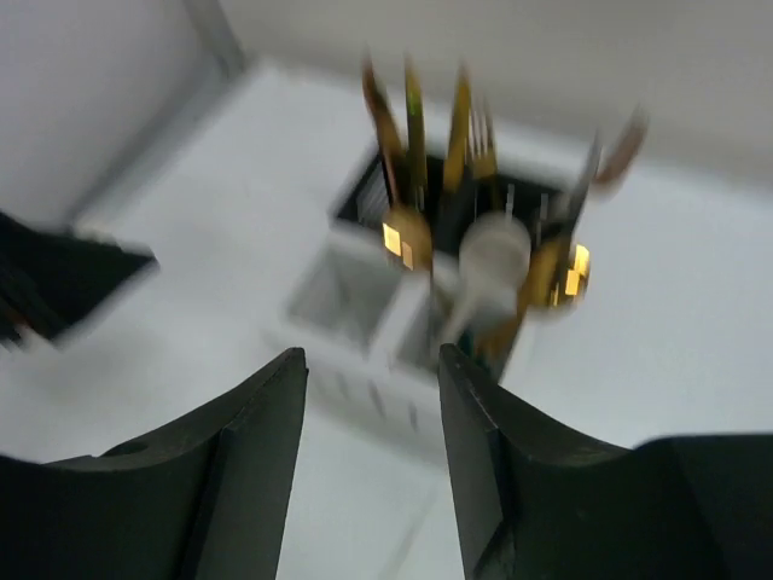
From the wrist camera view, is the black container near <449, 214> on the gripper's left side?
nope
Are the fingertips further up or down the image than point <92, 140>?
down
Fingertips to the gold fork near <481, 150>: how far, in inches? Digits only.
11.5
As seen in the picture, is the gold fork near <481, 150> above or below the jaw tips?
above
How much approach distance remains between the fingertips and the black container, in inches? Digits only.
8.7
